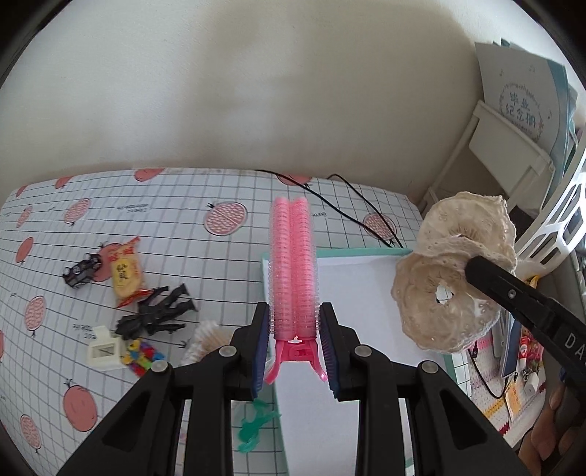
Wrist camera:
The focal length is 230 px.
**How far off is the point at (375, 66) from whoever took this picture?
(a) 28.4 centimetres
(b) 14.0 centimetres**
(a) 28.4 centimetres

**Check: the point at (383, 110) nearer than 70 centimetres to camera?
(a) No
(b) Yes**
(b) Yes

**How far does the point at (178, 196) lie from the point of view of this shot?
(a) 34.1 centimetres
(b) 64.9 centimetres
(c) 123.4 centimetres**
(a) 34.1 centimetres

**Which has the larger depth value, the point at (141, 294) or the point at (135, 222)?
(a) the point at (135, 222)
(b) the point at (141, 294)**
(a) the point at (135, 222)

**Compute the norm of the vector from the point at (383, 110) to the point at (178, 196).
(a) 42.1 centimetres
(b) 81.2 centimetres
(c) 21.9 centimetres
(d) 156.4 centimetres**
(a) 42.1 centimetres

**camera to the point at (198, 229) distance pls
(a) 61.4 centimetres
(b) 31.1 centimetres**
(b) 31.1 centimetres

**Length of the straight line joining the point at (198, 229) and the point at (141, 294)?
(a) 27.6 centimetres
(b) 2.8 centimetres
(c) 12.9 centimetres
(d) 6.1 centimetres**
(c) 12.9 centimetres

